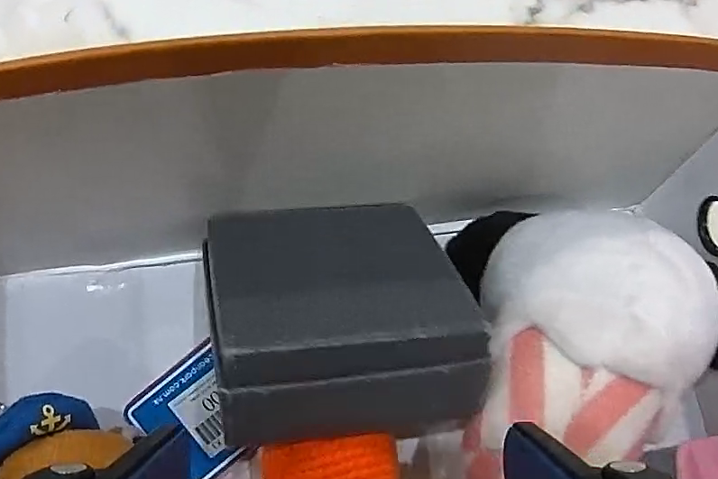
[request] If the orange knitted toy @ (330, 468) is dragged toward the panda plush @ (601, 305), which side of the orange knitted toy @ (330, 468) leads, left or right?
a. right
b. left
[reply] a
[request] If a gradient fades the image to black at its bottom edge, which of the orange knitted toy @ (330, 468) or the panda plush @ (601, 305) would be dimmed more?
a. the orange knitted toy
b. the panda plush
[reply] a
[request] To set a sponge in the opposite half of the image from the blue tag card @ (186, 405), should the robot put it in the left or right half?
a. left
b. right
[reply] b
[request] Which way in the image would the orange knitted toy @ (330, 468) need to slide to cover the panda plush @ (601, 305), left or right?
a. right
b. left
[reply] a
